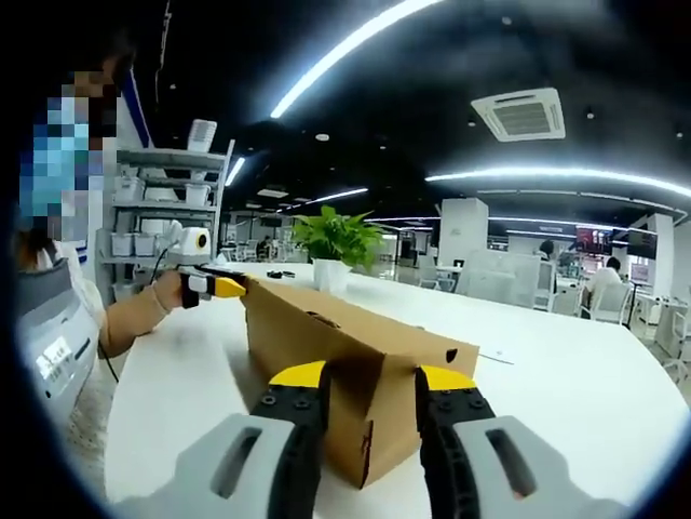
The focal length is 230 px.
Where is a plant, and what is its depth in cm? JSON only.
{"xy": [332, 237], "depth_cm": 82.7}
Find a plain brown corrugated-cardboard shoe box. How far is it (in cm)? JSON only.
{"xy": [296, 324], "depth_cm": 16.9}
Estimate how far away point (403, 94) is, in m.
1.967
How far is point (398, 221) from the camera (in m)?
5.734
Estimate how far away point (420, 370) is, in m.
0.102
